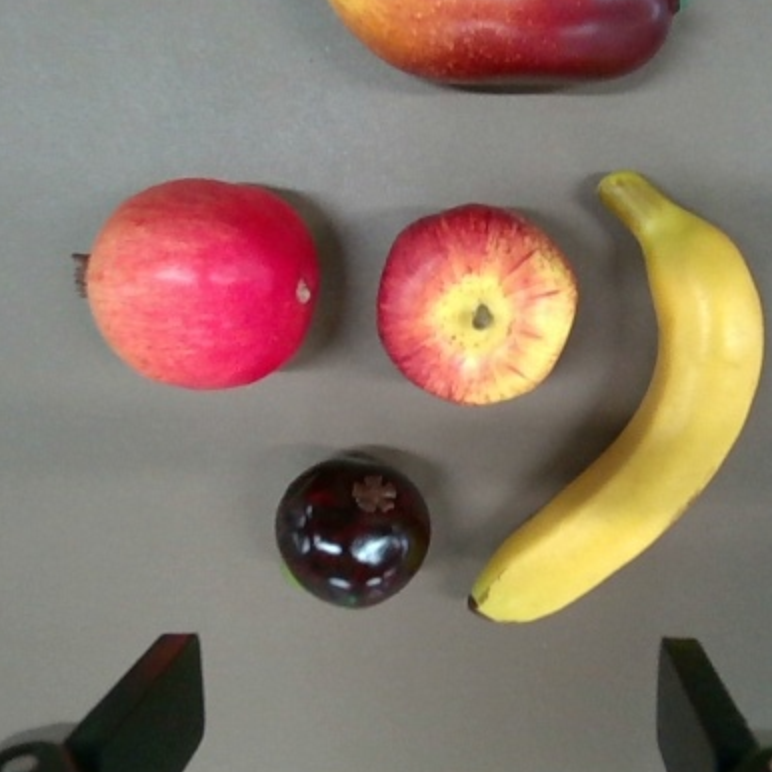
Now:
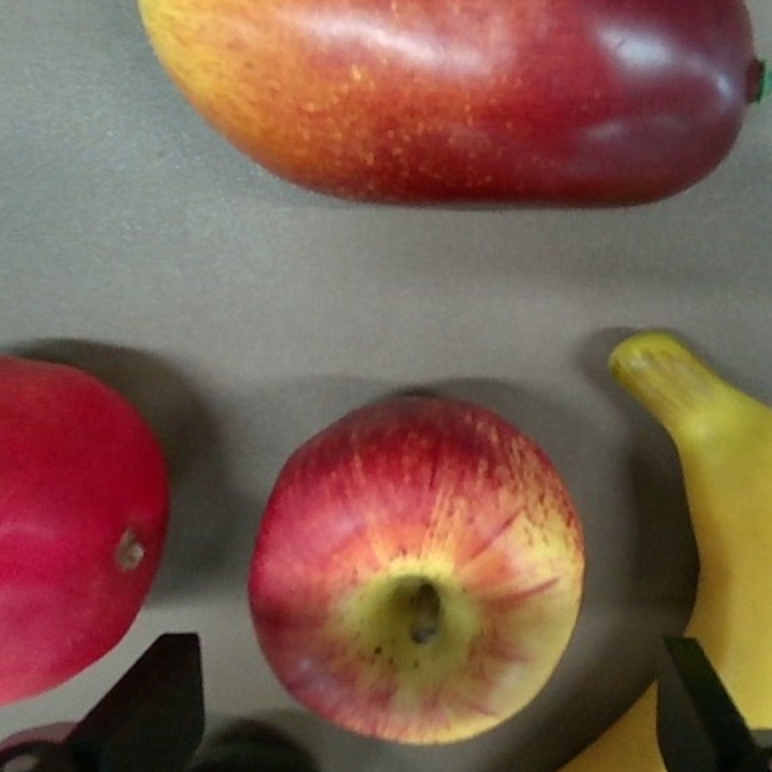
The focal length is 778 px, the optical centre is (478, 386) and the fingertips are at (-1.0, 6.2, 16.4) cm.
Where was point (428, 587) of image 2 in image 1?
[482, 304]
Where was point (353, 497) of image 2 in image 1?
[441, 237]
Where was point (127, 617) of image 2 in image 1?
[297, 338]
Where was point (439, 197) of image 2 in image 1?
[489, 71]
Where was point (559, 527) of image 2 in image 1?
[560, 265]
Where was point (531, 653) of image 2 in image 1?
[544, 333]
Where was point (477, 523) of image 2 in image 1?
[512, 252]
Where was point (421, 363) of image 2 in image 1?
[473, 197]
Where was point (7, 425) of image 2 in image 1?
[239, 207]
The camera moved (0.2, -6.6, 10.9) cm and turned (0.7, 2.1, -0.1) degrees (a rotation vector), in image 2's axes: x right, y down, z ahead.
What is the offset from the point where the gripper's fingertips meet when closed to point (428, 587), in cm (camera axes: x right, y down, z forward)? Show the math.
Same point in image 1: (482, 304)
Lens distortion: small
Without the rotation = (482, 304) rotated by (-0.7, -2.1, 0.1) degrees = (454, 314)
Parallax in y = 314 - 587 = -273 px
Pixels from centre = 314 - 386 = -72 px
Depth = (focal length * move down - pixels from centre * move ahead) / parallax = (778 * (-6.6) - (-72) * 10.9) / (-273) = (-5134.8 - (-784.8)) / (-273) = -4350 / (-273) = 15.9 cm
Right of the camera = (x - centre x) * depth / focal length = (428 - 478) * 15.9 / 778 = -1.0 cm
Down from the camera = (y - centre y) * depth / focal length = (587 - 386) * 15.9 / 778 = 4.1 cm
From the fingertips = (right, down, depth) - fingertips = (-1.0, 4.1, 15.9) - (-1.0, 6.2, 16.4) = (0.0, -2.1, -0.5) cm
Between the fingers? no
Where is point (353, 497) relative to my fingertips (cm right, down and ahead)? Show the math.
Same point in image 1: (441, 237)
Lens distortion: small
Without the rotation = (441, 237) rotated by (-0.7, -2.1, 0.1) degrees = (413, 246)
Parallax in y = 246 - 497 = -251 px
Pixels from centre = 246 - 386 = -140 px
Depth = (focal length * move down - pixels from centre * move ahead) / parallax = (778 * (-6.6) - (-140) * 10.9) / (-251) = (-5134.8 - (-1526)) / (-251) = -3608.8 / (-251) = 14.4 cm
Right of the camera = (x - centre x) * depth / focal length = (353 - 478) * 14.4 / 778 = -2.3 cm
Down from the camera = (y - centre y) * depth / focal length = (497 - 386) * 14.4 / 778 = 2.1 cm
From the fingertips = (right, down, depth) - fingertips = (-2.3, 2.1, 14.4) - (-1.0, 6.2, 16.4) = (-1.3, -4.1, -2.0) cm
Between the fingers? no
